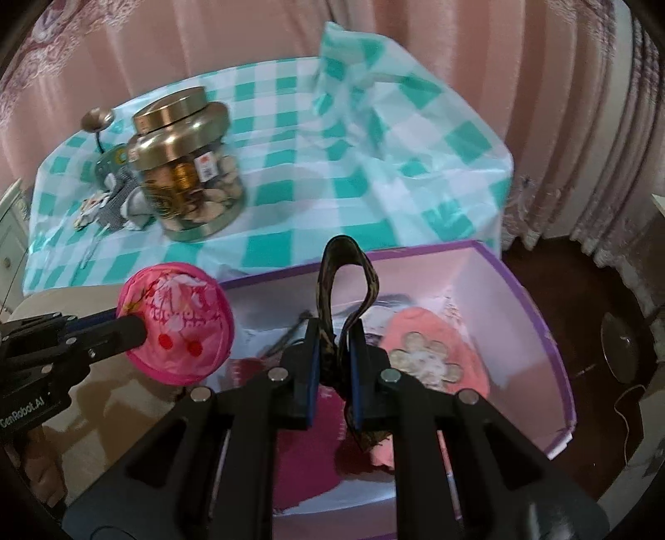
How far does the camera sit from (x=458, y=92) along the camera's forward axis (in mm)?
485

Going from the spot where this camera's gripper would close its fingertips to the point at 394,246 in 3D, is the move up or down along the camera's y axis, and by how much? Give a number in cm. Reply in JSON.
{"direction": "up", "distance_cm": 5.0}

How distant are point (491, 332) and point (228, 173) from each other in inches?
14.33

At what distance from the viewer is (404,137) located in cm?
33.8

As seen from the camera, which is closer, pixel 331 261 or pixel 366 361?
pixel 366 361

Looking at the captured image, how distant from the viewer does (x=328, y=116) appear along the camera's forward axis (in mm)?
518

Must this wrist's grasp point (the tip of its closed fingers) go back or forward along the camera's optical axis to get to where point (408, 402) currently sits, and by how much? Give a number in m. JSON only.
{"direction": "back", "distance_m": 0.065}

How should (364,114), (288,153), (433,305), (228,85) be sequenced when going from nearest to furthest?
(433,305) < (364,114) < (288,153) < (228,85)

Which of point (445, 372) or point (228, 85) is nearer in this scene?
point (445, 372)

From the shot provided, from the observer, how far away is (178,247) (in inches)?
10.82

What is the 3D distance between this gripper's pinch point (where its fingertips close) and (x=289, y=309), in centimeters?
16.3

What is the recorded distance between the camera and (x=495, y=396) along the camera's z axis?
0.233m

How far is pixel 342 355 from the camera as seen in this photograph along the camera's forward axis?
0.352 ft

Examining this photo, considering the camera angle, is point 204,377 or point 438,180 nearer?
point 204,377

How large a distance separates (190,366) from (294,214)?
0.230 meters

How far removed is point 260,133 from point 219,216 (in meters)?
0.340

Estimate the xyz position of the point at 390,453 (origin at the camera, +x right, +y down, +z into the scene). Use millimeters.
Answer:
(42, 151, 152)

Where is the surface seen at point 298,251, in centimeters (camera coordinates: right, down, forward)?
(-4.0, -0.7, 26.6)

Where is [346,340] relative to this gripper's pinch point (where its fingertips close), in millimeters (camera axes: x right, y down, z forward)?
(3, -1, -22)

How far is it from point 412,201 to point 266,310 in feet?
0.712

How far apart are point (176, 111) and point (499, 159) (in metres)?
0.412

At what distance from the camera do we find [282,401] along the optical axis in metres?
0.069

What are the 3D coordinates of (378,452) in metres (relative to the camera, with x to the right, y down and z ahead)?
(0.033, 0.152, 0.156)

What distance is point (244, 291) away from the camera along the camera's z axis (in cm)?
24.2

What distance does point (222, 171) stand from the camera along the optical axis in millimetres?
260

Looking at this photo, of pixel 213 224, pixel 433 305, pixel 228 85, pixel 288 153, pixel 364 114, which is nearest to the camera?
pixel 213 224

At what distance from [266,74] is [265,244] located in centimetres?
55.1
